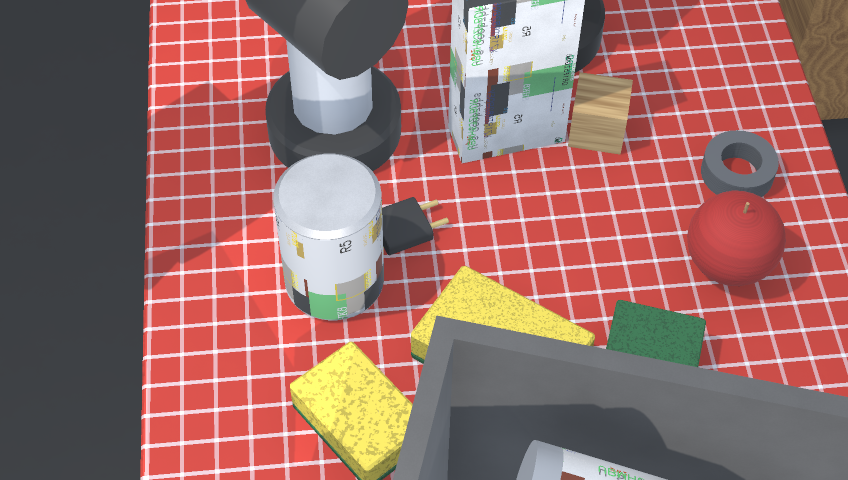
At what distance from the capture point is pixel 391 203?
3.476 ft

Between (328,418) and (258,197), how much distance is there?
222 mm

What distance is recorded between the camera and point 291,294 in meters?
0.992

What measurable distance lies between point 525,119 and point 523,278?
129mm

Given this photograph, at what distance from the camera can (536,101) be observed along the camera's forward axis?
3.426 feet

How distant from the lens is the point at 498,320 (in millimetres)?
960

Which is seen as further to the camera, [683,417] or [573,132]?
[573,132]

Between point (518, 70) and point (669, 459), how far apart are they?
345mm

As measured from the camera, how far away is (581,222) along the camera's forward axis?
105.0cm

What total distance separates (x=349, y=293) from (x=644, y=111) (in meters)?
0.312

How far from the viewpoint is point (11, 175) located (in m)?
1.972

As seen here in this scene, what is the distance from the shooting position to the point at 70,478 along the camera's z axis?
1.696 metres

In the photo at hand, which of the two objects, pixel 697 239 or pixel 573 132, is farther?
pixel 573 132

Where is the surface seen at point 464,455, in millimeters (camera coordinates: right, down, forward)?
(25, 133, 841)

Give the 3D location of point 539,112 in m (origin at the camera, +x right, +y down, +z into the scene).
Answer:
(0.090, -0.099, 1.056)

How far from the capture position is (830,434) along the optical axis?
2.372 ft

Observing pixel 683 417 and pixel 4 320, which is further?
pixel 4 320
